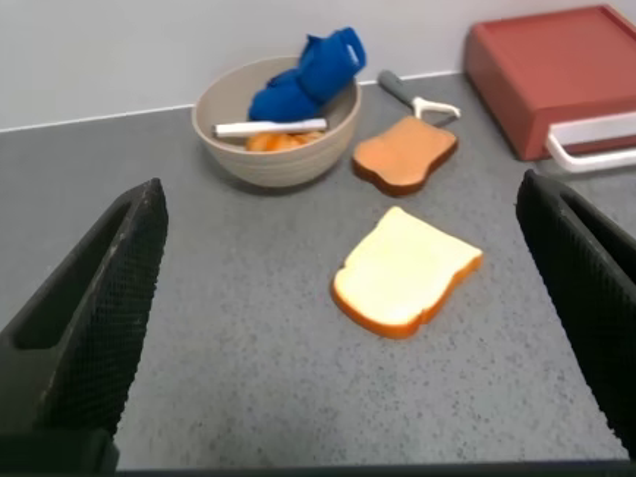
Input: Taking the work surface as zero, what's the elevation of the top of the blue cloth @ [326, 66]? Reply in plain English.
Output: Measured up from the work surface, the highest point of the blue cloth @ [326, 66] is at 14.1 centimetres.
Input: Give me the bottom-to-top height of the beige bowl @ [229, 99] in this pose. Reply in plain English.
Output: The beige bowl @ [229, 99] rises 9.8 centimetres from the work surface.
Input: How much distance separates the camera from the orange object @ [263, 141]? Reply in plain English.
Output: The orange object @ [263, 141] lies at roughly 58.5 centimetres from the camera.
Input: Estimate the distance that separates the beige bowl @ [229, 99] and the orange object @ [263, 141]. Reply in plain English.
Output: The distance of the beige bowl @ [229, 99] from the orange object @ [263, 141] is about 8.3 centimetres.
